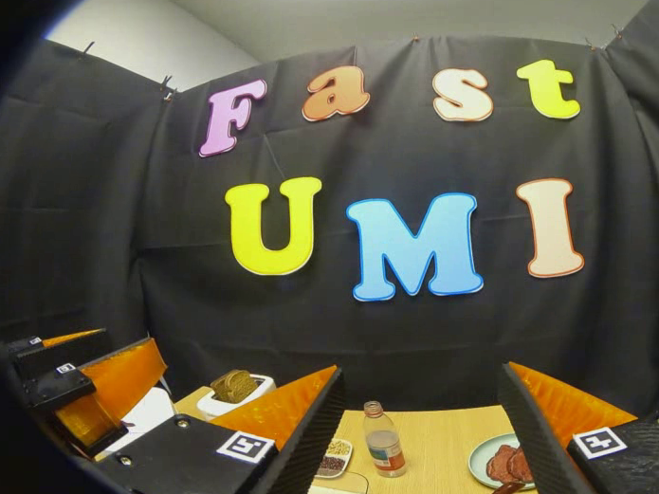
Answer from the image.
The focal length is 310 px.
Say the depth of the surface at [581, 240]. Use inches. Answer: 24.6 inches
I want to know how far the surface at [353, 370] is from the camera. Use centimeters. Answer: 82.6 centimeters
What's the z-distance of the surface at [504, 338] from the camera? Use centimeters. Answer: 69.0 centimeters
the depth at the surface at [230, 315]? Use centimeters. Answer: 93.6 centimeters
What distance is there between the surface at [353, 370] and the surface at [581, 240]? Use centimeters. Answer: 78.3 centimeters
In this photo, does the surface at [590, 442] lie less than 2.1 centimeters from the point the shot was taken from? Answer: no
